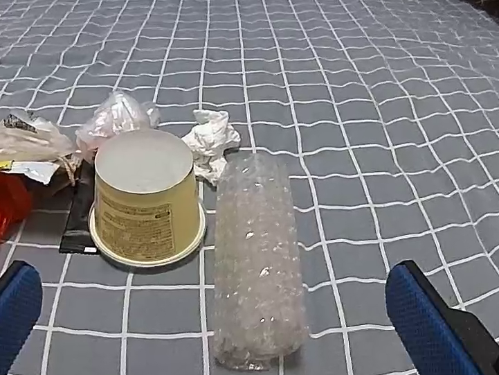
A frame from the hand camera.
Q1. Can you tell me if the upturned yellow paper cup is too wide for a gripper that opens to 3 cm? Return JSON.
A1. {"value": true}

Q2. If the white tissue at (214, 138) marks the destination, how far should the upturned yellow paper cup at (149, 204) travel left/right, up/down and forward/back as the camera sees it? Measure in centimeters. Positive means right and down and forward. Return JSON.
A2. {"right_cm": 4.0, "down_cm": -4.3, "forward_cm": 10.4}

